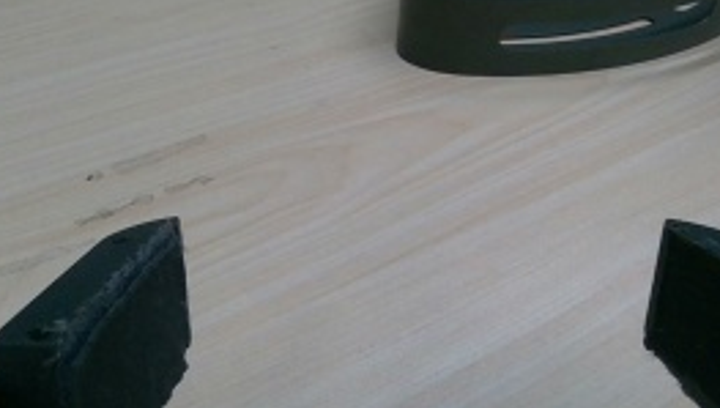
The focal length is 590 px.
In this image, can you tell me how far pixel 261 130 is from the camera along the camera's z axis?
0.854 ft

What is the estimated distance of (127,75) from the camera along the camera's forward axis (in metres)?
0.294

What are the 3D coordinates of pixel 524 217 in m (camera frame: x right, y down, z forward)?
(0.061, 0.005, 0.219)

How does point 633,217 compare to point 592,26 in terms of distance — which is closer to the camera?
point 633,217

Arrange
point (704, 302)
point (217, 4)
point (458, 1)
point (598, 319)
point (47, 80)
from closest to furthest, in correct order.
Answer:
point (704, 302), point (598, 319), point (458, 1), point (47, 80), point (217, 4)

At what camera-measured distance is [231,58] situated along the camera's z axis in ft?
0.995

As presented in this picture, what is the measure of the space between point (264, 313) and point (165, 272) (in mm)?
105

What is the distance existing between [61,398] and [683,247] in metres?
0.087

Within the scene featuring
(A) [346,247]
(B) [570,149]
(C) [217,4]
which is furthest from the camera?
(C) [217,4]

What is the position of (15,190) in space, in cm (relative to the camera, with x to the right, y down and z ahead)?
(-13.7, -0.5, 23.5)

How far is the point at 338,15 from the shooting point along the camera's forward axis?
334 mm

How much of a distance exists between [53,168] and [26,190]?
15 millimetres

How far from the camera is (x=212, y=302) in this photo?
194 millimetres

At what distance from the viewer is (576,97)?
27.4 cm

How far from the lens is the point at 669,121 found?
259 mm

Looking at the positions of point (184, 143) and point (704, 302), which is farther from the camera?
point (184, 143)

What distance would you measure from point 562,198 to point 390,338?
0.300 feet

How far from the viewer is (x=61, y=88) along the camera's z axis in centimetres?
28.7

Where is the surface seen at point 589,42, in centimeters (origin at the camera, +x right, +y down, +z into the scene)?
(11.0, -7.7, 28.2)

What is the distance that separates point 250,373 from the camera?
17.5cm

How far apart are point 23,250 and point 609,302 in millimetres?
203

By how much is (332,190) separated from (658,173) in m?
0.130
